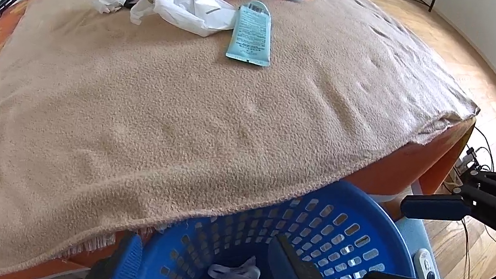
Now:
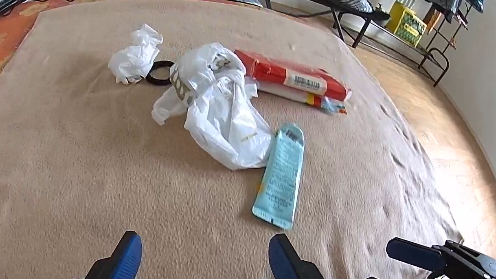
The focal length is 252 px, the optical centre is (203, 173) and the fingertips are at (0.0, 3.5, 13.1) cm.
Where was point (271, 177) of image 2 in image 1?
[239, 32]
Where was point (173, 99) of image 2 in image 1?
[145, 4]
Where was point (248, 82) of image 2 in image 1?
out of view
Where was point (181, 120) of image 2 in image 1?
[154, 16]
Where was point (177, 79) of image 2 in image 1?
out of view
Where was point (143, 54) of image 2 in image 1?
out of view
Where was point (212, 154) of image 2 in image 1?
[182, 27]
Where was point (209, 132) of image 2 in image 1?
[174, 9]
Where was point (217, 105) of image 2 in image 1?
out of view
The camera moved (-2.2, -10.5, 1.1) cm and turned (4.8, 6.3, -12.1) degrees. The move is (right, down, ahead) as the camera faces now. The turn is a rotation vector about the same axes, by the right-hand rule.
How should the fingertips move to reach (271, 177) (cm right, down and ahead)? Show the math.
In image 1: (239, 32)
Lens distortion: too large to triangulate
Depth ≈ 20.1 cm
Right of the camera ≈ 5.6 cm
Down from the camera ≈ 0.3 cm
From the fingertips = (right, down, depth) - fingertips = (5.6, 0.3, 20.1) - (0.0, 3.5, 13.1) = (5.6, -3.2, 7.0) cm
Between the fingers? no
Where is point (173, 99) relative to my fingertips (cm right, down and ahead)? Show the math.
In image 1: (145, 4)
Lens distortion: too large to triangulate
Depth ≈ 21.0 cm
Right of the camera ≈ -2.6 cm
Down from the camera ≈ -6.3 cm
From the fingertips = (right, down, depth) - fingertips = (-2.6, -6.3, 21.0) - (0.0, 3.5, 13.1) = (-2.6, -9.8, 7.9) cm
Between the fingers? no
